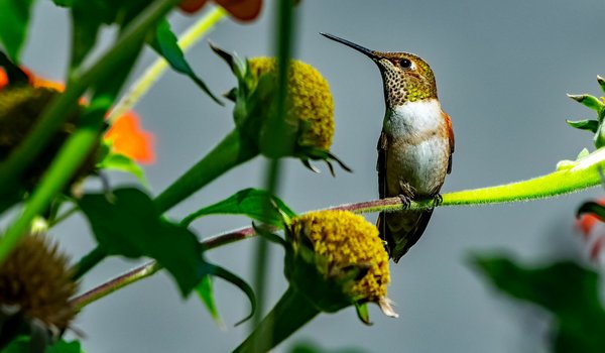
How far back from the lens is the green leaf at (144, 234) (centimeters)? about 37.0 cm
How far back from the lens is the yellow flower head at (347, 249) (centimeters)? about 45.4 cm
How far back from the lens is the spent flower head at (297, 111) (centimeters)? about 47.3 cm
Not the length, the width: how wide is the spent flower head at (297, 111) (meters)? about 0.035 m
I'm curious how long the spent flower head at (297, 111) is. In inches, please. about 2.5 in
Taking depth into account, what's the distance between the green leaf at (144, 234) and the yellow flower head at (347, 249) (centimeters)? about 10.3 cm
